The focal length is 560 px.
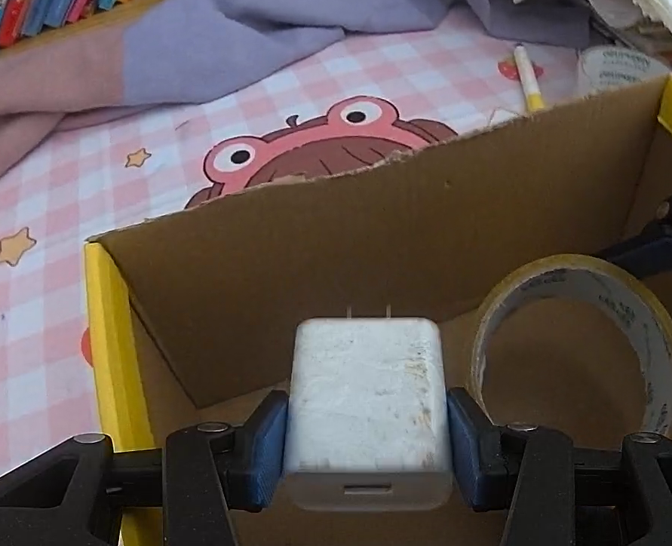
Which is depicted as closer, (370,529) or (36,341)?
(370,529)

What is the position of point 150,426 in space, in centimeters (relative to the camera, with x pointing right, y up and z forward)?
(-5.3, -4.3, 15.0)

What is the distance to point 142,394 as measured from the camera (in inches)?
6.09

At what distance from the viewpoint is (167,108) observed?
0.428 m

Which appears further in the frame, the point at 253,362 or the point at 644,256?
the point at 253,362

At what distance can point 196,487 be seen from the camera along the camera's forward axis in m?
0.079

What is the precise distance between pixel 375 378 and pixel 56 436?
198mm

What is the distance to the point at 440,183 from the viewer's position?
0.200 metres

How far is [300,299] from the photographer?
219mm

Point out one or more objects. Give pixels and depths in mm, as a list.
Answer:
- charger (368,409): 135 mm
- box (370,228): 204 mm
- mat (16,198): 379 mm

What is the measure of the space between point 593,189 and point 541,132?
0.052 m

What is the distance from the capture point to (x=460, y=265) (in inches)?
9.35

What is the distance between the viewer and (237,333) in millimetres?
221

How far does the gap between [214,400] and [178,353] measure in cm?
4.5

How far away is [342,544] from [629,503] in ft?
0.521

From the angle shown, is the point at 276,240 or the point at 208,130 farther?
the point at 208,130

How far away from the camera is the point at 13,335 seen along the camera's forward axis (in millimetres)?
297

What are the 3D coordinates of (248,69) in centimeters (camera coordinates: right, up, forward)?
(-7.2, 16.3, 43.0)
